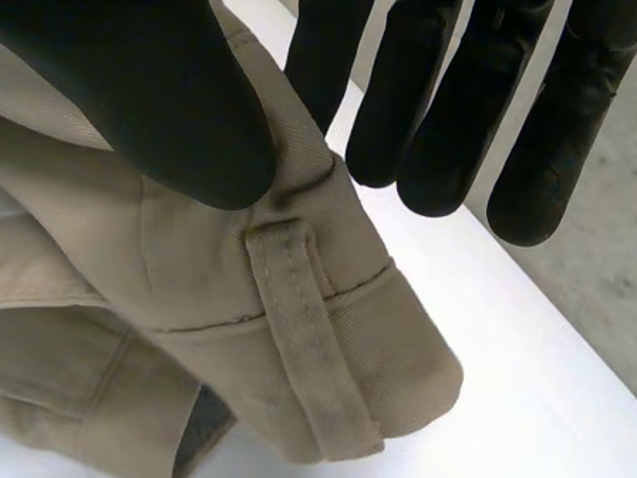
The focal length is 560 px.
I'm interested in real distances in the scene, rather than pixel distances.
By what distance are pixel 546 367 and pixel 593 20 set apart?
47.5cm

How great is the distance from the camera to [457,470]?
353 millimetres

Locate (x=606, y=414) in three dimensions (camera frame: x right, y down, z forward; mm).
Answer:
(276, 169, 522)

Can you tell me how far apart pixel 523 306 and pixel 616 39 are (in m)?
0.521

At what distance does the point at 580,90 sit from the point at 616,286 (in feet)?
1.842

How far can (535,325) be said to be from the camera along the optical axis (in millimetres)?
573

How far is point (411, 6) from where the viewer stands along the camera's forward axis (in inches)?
5.26

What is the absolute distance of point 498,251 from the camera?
0.664m

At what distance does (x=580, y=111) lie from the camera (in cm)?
11.1

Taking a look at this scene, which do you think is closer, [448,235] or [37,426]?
[37,426]

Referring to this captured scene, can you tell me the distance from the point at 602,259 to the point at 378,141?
1.804 feet

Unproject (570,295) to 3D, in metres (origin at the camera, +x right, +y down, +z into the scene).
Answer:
(0.290, 0.065, 0.628)

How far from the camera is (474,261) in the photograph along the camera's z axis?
0.603 m

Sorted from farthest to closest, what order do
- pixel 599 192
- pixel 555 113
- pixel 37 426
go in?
1. pixel 599 192
2. pixel 37 426
3. pixel 555 113

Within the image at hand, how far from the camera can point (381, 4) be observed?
76.5 centimetres

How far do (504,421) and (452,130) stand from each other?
1.168 ft

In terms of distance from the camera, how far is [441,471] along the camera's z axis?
345mm

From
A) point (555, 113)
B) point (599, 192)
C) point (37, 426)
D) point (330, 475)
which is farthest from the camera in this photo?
point (599, 192)

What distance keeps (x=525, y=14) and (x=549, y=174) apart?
0.037m

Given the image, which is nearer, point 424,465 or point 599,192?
point 424,465

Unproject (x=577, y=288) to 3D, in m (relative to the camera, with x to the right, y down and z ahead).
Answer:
(0.296, 0.056, 0.623)

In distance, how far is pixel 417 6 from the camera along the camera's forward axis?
5.24 inches
